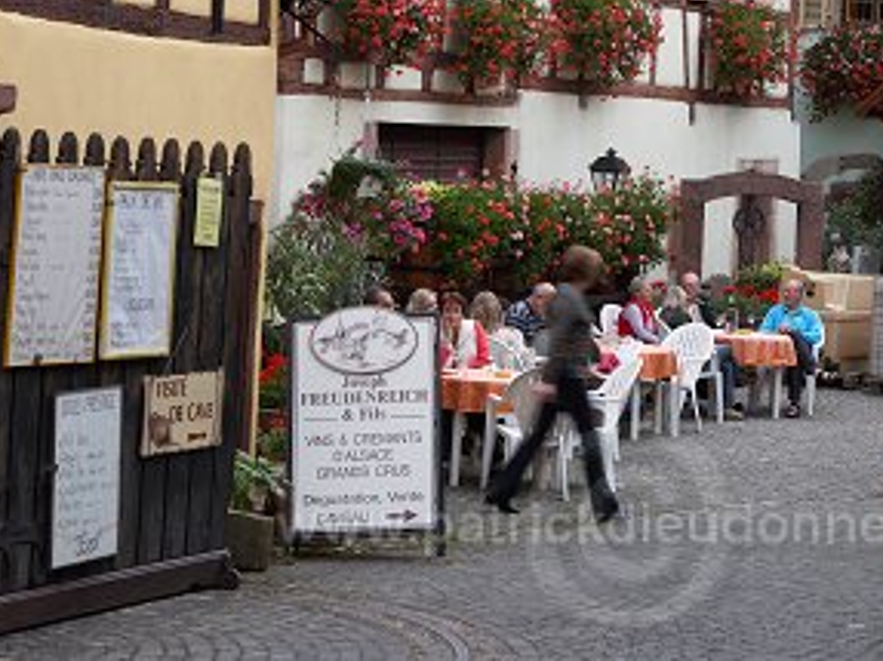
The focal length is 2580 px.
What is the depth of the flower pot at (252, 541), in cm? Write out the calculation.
Edge pixels: (252, 511), (252, 572)
True span ≈ 29.9 cm
Apparent span = 572 - 511 = 61 px
Depth = focal length × true span / apparent span = 2580 × 29.9 / 61 = 1264.6 cm
